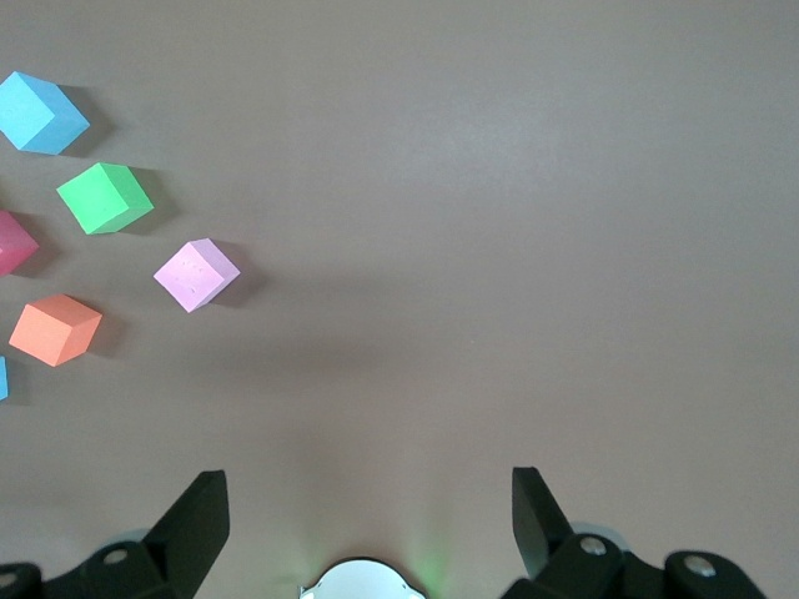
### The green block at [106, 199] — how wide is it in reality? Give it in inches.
3.1 in

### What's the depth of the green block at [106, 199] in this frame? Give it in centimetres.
54.8 cm

